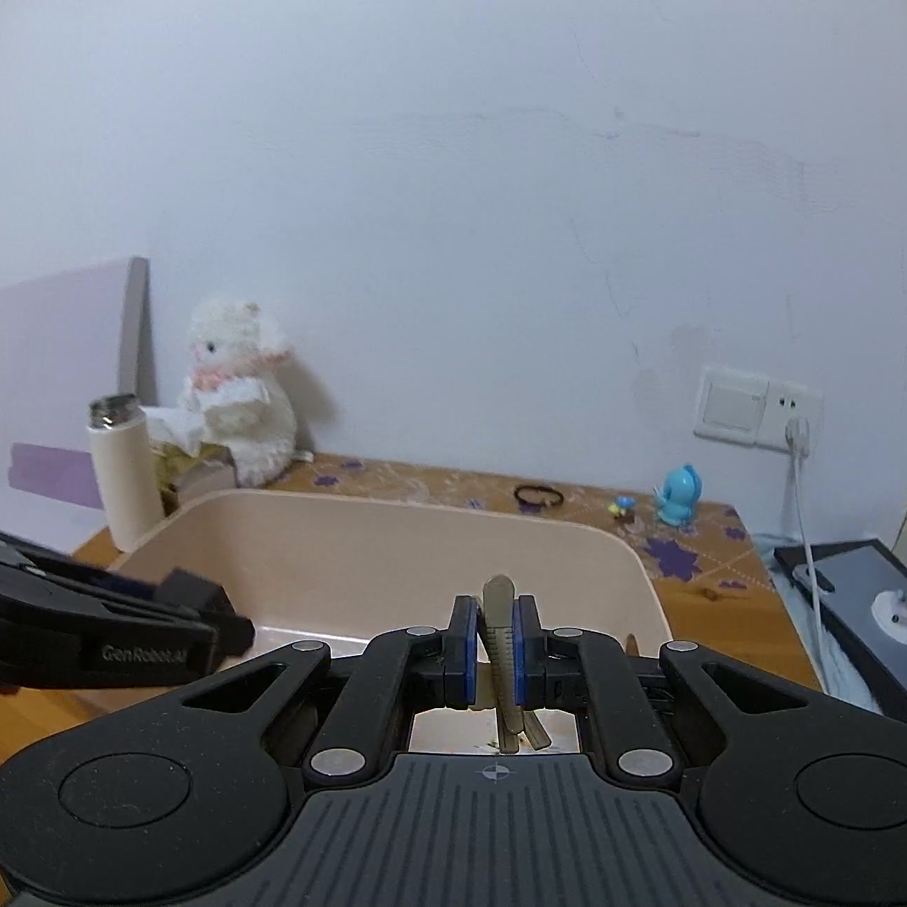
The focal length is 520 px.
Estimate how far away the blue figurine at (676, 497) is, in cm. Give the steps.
True size ≈ 7.3 cm
Edge pixels: (667, 524), (689, 464)
Apparent size = √((689 − 667)² + (524 − 464)²) = 64 px
Depth = focal length × true size ÷ apparent size = 520 × 7.3 ÷ 64 = 59.3 cm
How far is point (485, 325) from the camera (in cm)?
58.4
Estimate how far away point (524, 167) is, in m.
0.499
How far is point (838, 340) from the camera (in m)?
0.528
